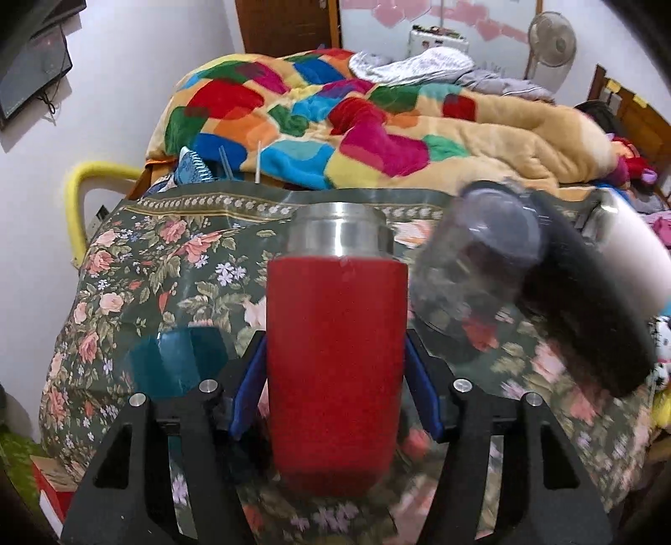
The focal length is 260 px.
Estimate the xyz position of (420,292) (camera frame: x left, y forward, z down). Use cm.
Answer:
(-5.5, 16.2, 1.5)

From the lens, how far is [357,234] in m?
0.09

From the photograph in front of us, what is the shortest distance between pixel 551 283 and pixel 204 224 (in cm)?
43.7

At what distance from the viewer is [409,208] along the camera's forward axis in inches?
13.23

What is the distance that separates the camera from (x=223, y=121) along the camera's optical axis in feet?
1.33

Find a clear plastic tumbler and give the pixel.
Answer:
(478, 268)

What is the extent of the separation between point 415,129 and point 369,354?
0.49 metres

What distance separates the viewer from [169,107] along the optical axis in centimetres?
46.3

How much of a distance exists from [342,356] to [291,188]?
361 mm

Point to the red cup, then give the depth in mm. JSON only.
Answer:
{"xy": [336, 356], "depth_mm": 86}

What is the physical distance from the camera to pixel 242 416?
0.227 ft

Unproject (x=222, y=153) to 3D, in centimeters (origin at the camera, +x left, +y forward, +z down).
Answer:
(17.7, 34.7, -18.2)

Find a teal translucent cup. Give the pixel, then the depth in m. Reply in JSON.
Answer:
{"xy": [176, 361], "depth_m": 0.104}

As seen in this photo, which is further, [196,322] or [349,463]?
[196,322]

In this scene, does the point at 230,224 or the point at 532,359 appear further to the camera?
the point at 230,224

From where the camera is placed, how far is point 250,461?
0.407ft

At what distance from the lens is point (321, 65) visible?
2.036 feet

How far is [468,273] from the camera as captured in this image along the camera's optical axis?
11.5cm

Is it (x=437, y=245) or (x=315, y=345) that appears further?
(x=437, y=245)

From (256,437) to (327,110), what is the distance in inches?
23.69
